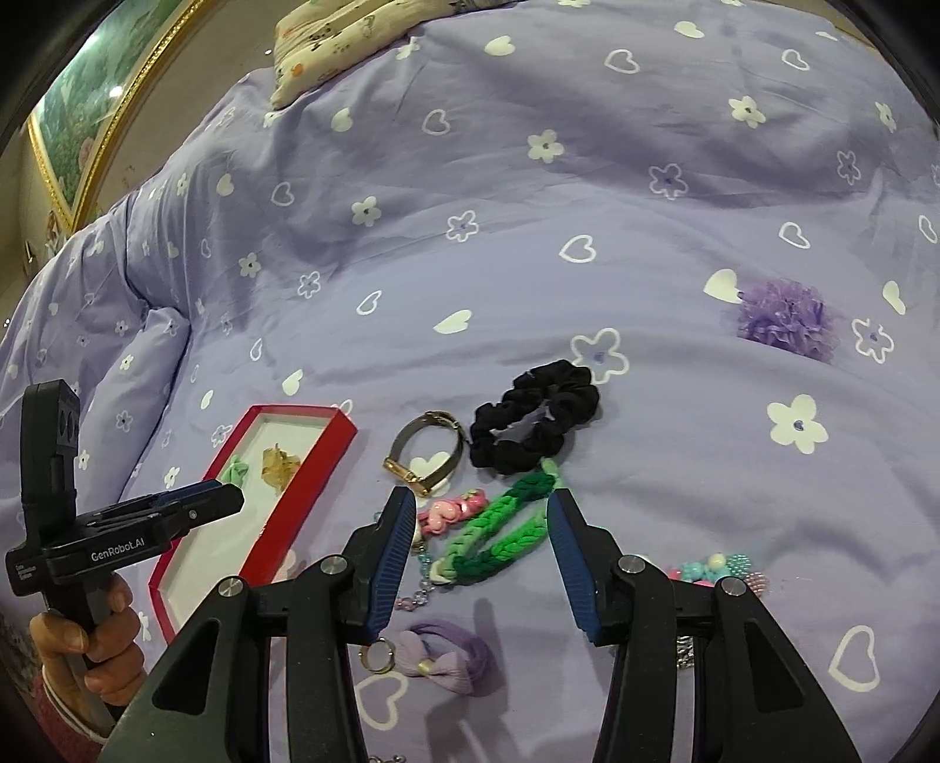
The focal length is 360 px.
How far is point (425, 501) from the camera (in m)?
0.23
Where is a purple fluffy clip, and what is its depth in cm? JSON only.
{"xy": [781, 313], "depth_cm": 17.2}
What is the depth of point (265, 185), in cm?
40.0
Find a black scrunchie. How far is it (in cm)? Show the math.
Pixel: (563, 385)
Endpoints: (473, 464), (590, 374)
Size in the image = √((590 - 473)² + (464 - 374)²) = 148 px
Real size ≈ 9.1 cm
Depth = focal length × real size / size in the image = 360 × 9.1 / 148 = 22.1 cm
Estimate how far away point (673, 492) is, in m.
0.17
